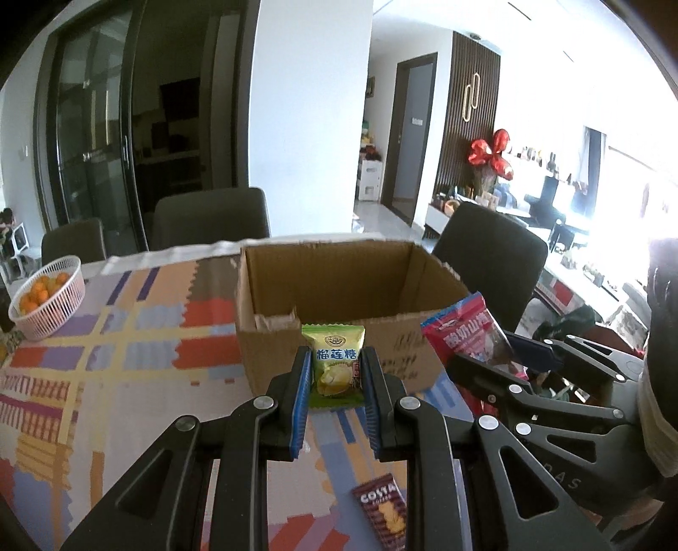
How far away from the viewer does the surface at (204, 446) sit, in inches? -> It's 2.5in away.
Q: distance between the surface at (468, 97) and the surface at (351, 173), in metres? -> 1.703m or so.
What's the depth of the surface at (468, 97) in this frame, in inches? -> Roughly 68.8in from the viewpoint.
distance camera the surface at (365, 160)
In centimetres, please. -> The surface at (365, 160) sits about 327.9cm away.
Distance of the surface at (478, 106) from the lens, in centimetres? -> Its depth is about 184.0cm.
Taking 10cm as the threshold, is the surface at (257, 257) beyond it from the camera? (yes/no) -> yes
